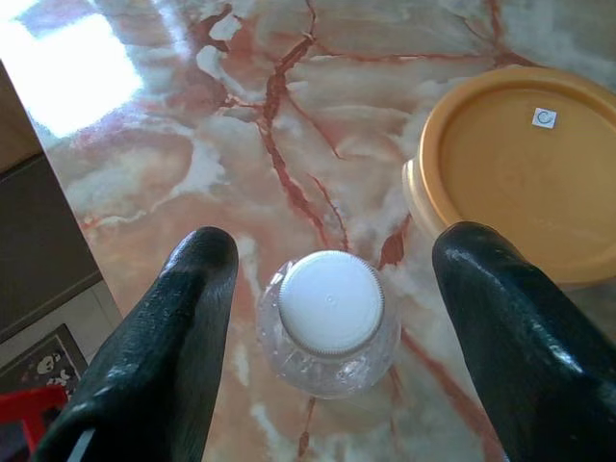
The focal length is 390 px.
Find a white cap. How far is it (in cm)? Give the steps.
Location: (330, 291)
Edge pixels: (279, 302), (383, 302)
Span in pixels = 383 − 279 = 104 px
True span ≈ 2.9 cm
Distance from the camera = focal length × true span ÷ span in pixels = 390 × 2.9 ÷ 104 = 10.9 cm
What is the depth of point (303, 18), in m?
0.32
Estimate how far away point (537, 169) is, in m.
0.21
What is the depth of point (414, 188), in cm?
20.2
